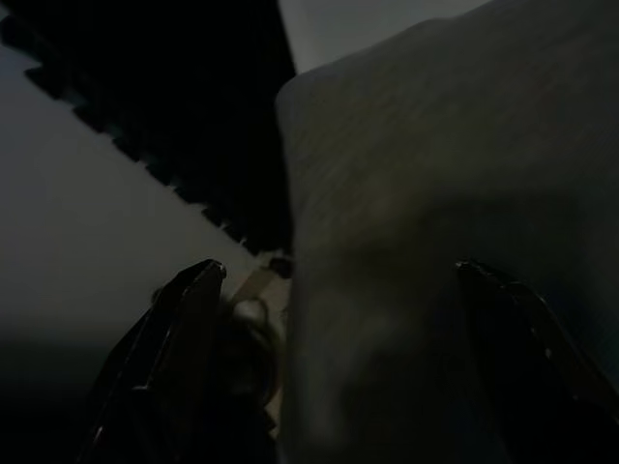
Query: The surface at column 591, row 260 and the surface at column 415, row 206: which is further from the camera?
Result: The surface at column 415, row 206.
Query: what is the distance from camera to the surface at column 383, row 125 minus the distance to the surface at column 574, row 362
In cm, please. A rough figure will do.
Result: 8 cm, approximately.
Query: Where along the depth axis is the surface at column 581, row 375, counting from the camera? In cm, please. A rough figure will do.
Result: Looks like 7 cm.
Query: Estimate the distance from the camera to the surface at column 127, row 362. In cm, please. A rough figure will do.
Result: I'd estimate 7 cm.
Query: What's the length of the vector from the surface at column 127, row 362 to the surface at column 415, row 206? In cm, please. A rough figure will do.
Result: ~10 cm
